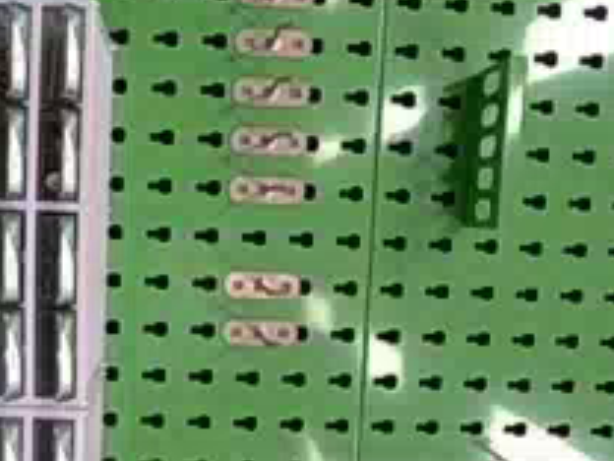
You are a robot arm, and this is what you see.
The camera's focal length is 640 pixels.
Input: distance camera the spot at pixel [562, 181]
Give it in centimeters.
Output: Maybe 76.2 centimeters.
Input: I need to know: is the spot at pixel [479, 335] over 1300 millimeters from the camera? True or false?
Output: false
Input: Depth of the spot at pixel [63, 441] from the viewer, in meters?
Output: It's roughly 0.504 meters from the lens.
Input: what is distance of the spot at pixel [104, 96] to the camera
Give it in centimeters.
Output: That's 59.8 centimeters.
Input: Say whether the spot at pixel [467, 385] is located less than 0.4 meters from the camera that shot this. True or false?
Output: false
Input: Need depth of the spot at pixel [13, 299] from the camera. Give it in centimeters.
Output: Depth: 49.1 centimeters.
